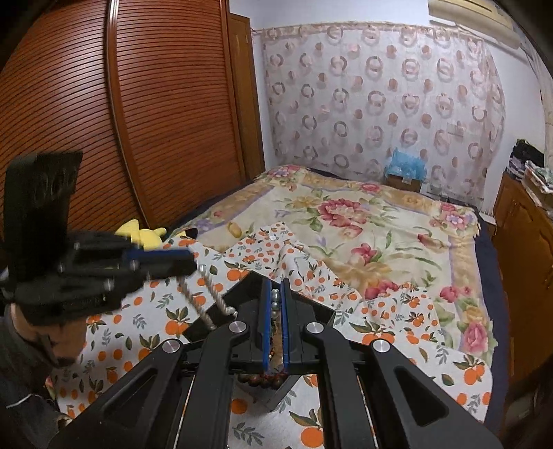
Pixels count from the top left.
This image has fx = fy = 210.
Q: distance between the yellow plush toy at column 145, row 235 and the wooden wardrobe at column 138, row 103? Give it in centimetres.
roughly 57.6 cm

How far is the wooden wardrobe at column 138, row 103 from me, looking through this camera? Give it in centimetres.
Estimated at 64.9 cm.

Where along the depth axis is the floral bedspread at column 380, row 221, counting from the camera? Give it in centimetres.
It's 93.2 cm away.

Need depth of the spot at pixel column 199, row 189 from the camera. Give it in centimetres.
111.2 cm, roughly.

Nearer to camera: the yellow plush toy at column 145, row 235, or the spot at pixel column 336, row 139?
The yellow plush toy at column 145, row 235 is nearer.

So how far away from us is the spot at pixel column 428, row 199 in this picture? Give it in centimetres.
The depth is 101.0 cm.

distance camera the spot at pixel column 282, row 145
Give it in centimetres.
218.1 cm or so.

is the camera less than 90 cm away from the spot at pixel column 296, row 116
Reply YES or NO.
NO

